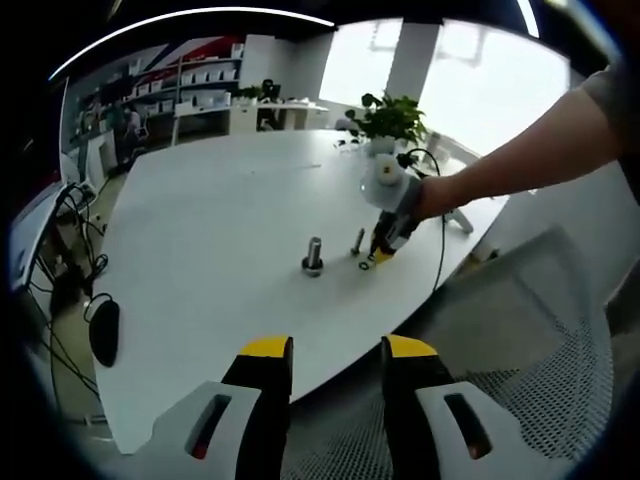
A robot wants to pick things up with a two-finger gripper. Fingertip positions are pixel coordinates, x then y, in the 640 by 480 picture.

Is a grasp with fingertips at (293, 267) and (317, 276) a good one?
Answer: No

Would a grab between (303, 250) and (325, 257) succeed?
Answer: Yes

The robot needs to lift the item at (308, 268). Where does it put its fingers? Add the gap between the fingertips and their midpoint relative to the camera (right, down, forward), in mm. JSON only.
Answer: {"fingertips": [[303, 253], [323, 258]], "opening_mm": 33, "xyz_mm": [-31, 19, 339]}

